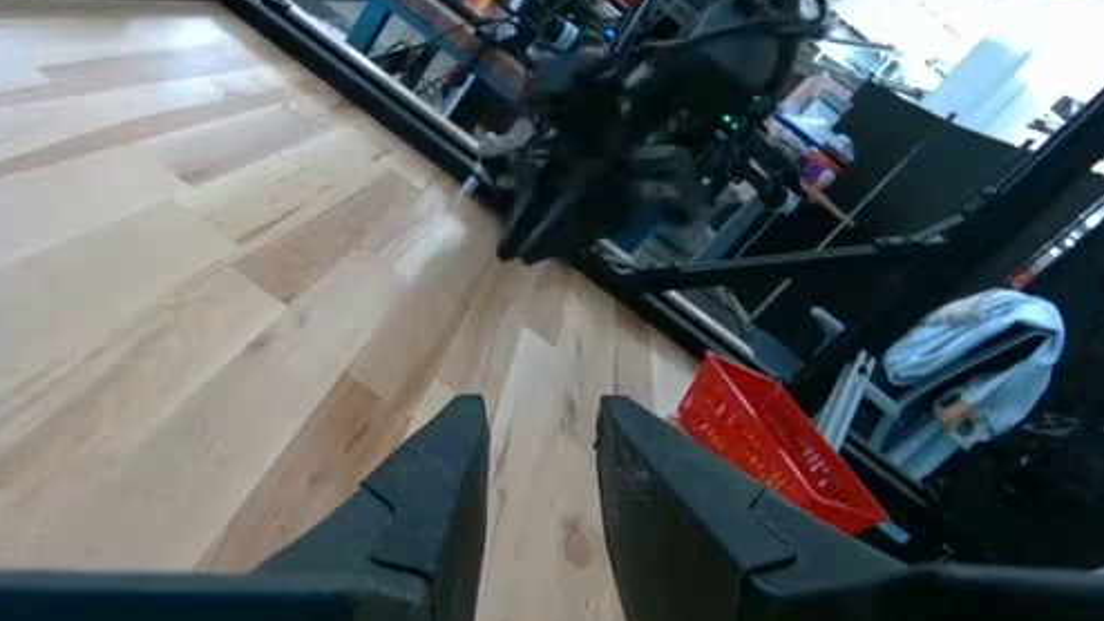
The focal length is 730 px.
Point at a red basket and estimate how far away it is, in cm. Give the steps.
Location: (738, 412)
Edge pixels: (694, 384), (874, 500)
Size in pixels = √((874 - 694)² + (500 - 384)²) = 214 px
Actual size ≈ 16.3 cm
Distance = focal length × actual size / size in pixels = 730 × 16.3 / 214 = 55.6 cm
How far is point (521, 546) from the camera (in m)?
0.354
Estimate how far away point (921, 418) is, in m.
2.122
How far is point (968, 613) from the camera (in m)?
0.037
